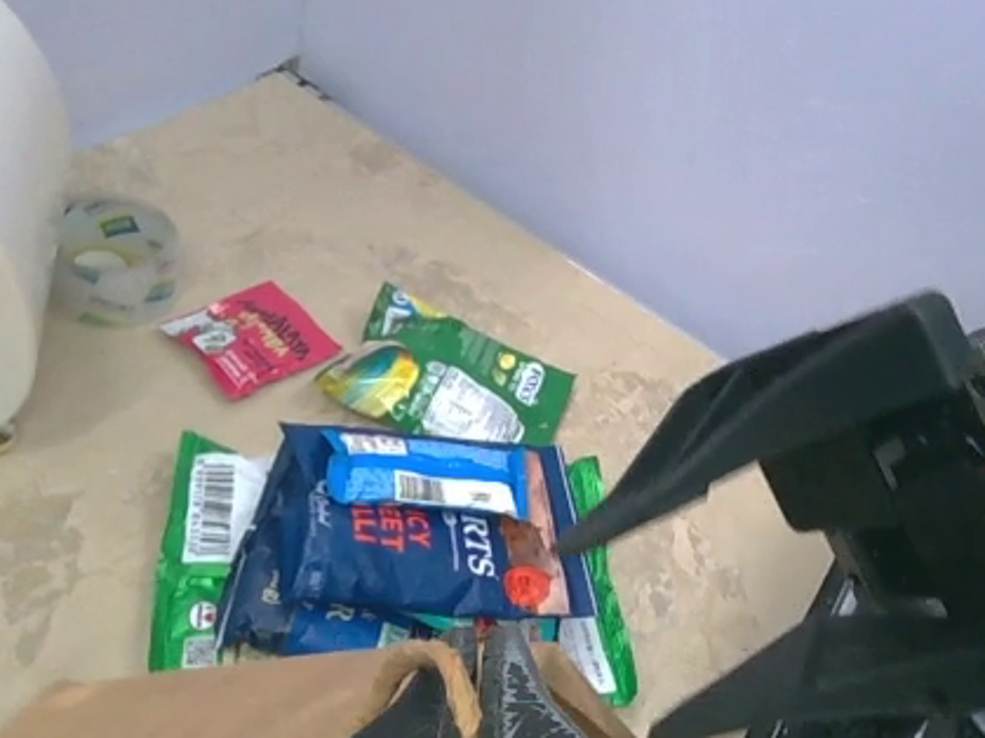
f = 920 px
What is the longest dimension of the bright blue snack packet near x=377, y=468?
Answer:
12.7cm
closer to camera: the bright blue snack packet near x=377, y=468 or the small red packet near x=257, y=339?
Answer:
The bright blue snack packet
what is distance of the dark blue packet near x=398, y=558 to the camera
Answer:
52.5cm
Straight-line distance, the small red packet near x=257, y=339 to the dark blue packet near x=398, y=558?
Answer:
25.2cm
